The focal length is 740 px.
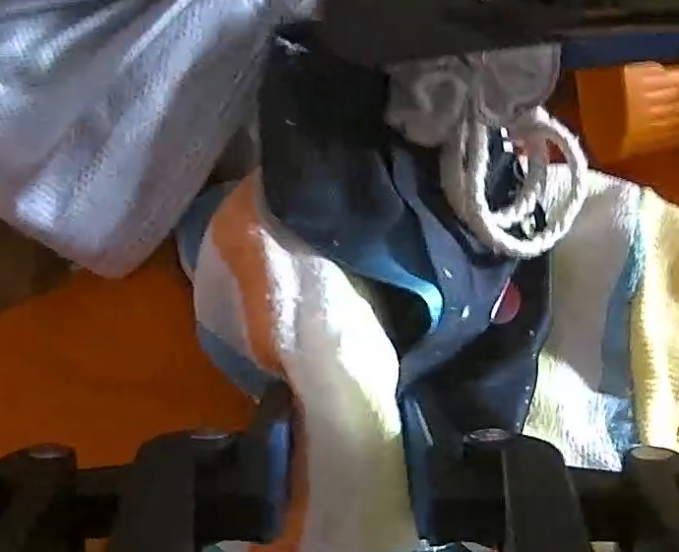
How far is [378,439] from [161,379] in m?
0.068

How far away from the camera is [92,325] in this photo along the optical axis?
0.580 feet

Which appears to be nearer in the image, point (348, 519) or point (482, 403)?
point (348, 519)

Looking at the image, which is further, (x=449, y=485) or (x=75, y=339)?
(x=75, y=339)

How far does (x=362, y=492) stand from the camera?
0.435 feet

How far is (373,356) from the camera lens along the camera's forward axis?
14.0 cm

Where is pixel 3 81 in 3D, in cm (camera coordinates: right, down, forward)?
(-6.8, -3.8, 13.4)

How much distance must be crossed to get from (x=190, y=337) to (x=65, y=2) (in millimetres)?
86

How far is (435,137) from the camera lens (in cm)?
15.1

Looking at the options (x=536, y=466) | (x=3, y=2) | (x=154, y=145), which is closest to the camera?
(x=536, y=466)

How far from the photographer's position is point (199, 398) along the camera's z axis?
178 millimetres

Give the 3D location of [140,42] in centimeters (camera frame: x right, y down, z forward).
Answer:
(-4.1, -4.7, 14.1)

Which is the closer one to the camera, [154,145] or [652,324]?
[154,145]

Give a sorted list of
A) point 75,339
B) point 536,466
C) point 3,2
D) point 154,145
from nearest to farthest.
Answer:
1. point 536,466
2. point 3,2
3. point 154,145
4. point 75,339

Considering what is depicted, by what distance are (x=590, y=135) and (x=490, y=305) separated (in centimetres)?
10.0

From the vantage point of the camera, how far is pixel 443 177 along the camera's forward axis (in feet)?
0.504

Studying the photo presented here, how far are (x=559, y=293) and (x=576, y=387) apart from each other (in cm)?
2.6

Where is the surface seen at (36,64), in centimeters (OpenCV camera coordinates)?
(-6.1, -4.2, 13.6)

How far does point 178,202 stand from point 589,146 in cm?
14.1

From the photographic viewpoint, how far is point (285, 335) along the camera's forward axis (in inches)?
5.43

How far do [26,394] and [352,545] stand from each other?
0.289 ft

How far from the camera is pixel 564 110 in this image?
233 millimetres

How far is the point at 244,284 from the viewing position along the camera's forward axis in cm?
14.7
